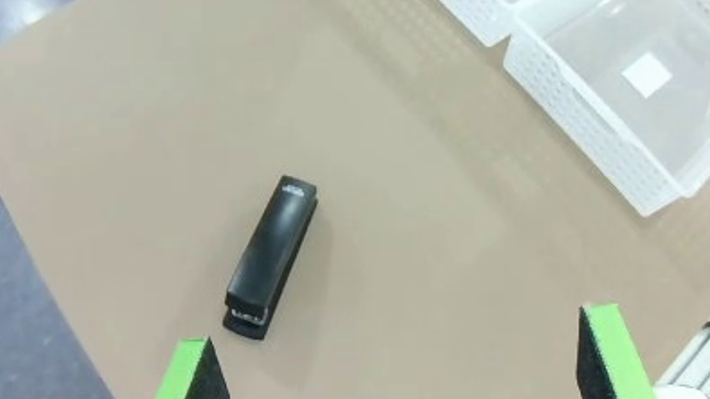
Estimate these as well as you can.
### Before the grasp: does the stapler at x=274, y=256 fit within a 2.1 centimetres grip aperture? Return a boolean.
False

### Next: overall length of the stapler at x=274, y=256. Answer in cm. No need to be exact. Leave out the unit.
12

### I need the actual distance from the stapler at x=274, y=256 to the larger basket at x=599, y=148, not the on-screen one. Answer in cm. No need to be exact. Leave out the unit.
29

### Estimate the camera's range to the stapler at x=274, y=256. Answer in cm. No need to be exact. Leave out the unit.
45

